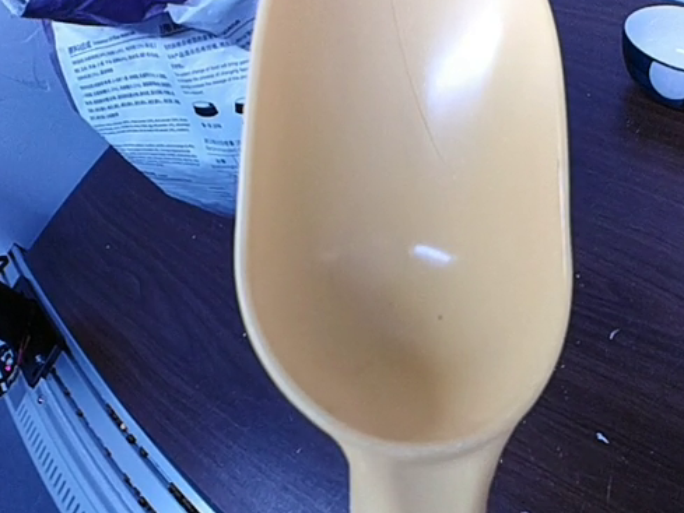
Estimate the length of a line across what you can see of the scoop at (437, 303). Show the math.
Actual size ≈ 5.7 cm
Edge pixels: (241, 303), (570, 303)
Apparent size = 570 − 241 = 329 px
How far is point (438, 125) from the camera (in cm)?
9.0
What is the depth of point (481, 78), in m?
0.088
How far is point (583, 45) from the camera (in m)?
0.428
